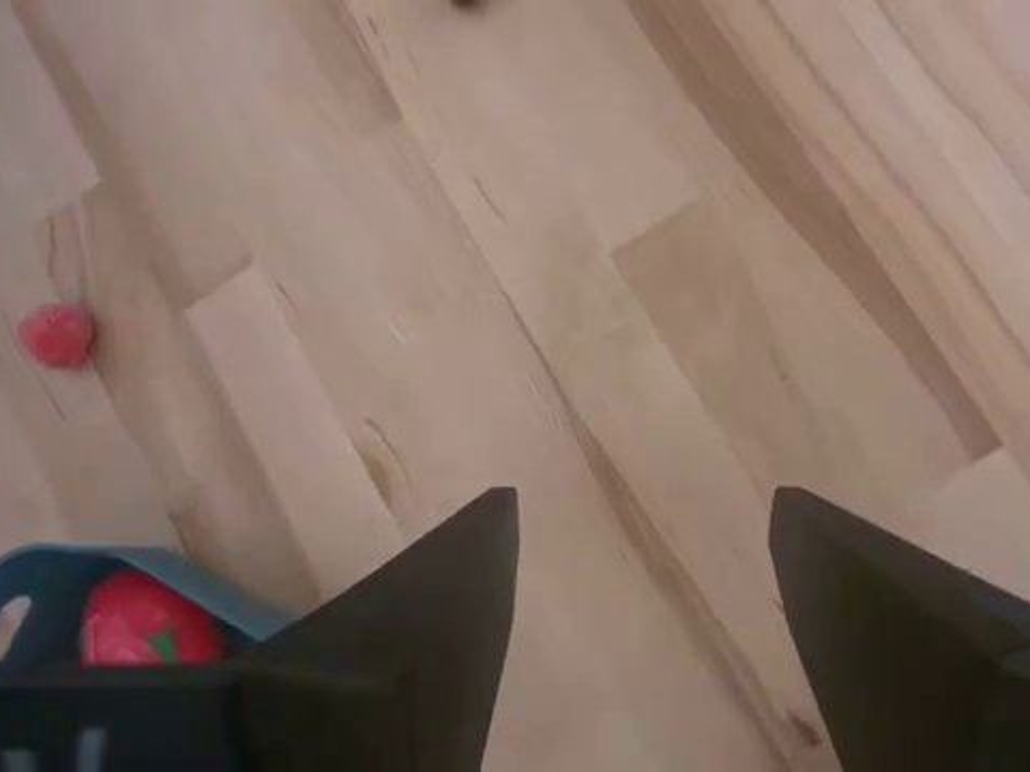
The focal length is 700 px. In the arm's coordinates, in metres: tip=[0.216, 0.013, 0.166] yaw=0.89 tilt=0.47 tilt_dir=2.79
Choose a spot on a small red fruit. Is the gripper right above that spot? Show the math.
Small red fruit: pixel (59, 331)
Where the gripper would land: (687, 472)
Gap right in the image ≈ -0.279 m
Gap up in the image ≈ 0.063 m
Image right, in the arm's axes = (cos(yaw), sin(yaw)) = (cos(0.89), sin(0.89)) = (0.629, 0.777)
Image up, in the arm's axes = (-sin(yaw), cos(yaw)) = (-0.777, 0.629)
Move = gap right · image right + gap up · image up = -0.279 · (0.629, 0.777) + 0.063 · (-0.777, 0.629) = (-0.224, -0.177) m
Goal = tip + move = (0.216, 0.013) + (-0.224, -0.177) = (-0.008, -0.164) m
Distance to move = √((-0.224)² + (-0.177)²) = 0.285 m
Lined up (within 0.02 m)? 0.285 ≥ 0.02, so no
